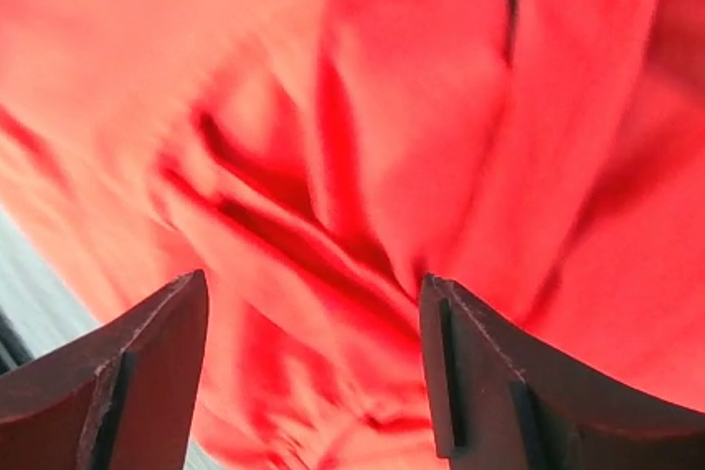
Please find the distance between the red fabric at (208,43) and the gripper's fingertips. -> 10.3 cm
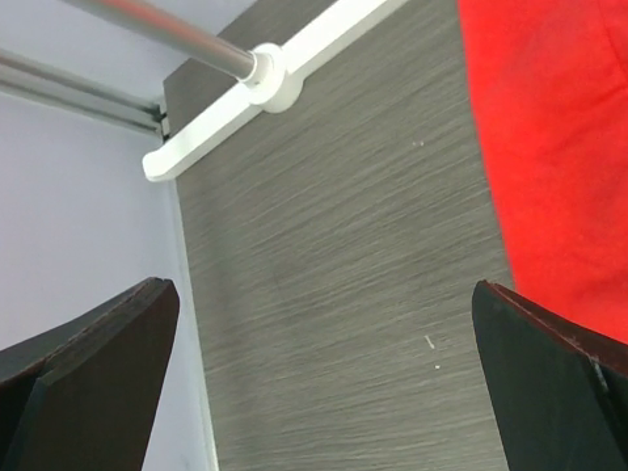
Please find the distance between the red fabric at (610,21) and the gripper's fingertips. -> 26.0 cm
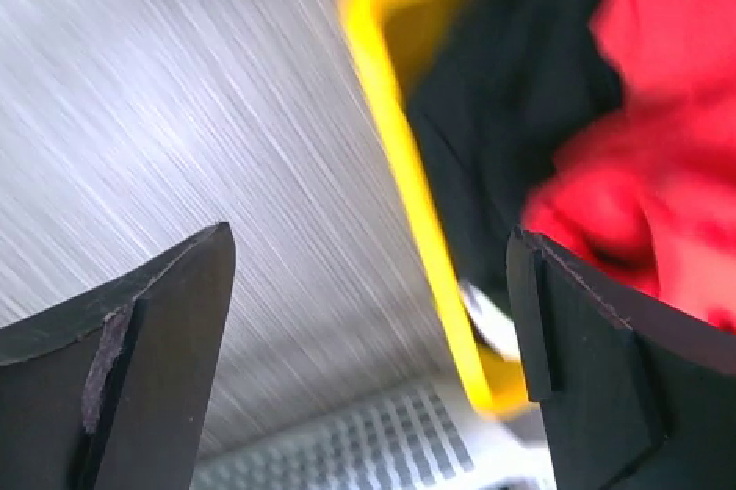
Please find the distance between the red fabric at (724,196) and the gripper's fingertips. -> 12.6 cm
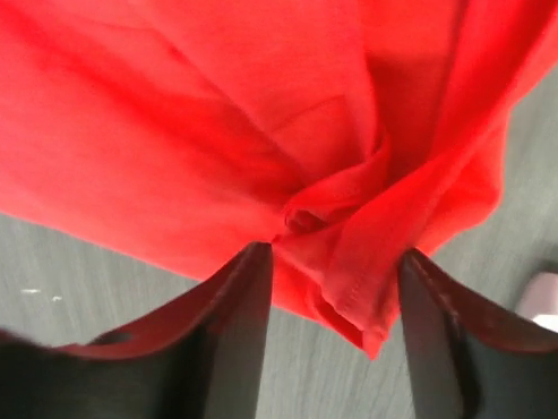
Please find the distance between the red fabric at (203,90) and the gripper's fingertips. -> 7.4 cm
